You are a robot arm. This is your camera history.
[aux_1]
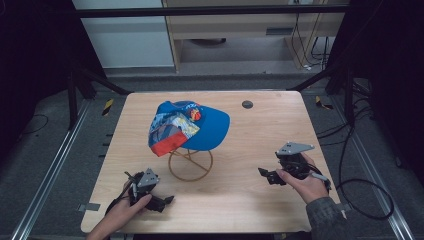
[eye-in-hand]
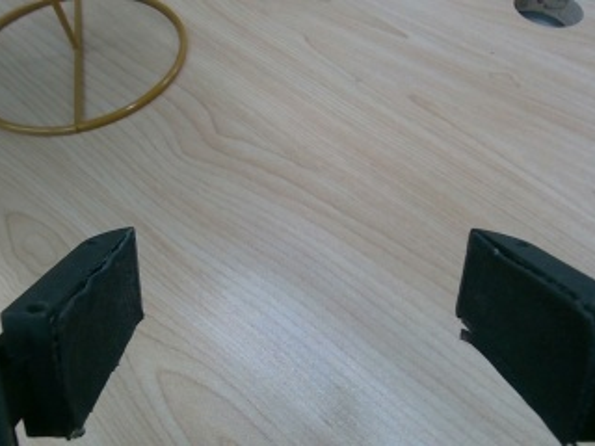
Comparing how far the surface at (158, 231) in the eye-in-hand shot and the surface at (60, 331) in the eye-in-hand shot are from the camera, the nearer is the surface at (60, 331) in the eye-in-hand shot.
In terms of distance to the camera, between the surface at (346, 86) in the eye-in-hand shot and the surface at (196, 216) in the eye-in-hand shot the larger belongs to the surface at (346, 86) in the eye-in-hand shot.
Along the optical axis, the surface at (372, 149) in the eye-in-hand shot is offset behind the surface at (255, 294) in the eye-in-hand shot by 0.051 m.
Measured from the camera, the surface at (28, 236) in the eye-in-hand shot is 0.203 m away.
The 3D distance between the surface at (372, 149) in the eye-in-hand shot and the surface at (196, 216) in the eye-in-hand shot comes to 0.111 m.
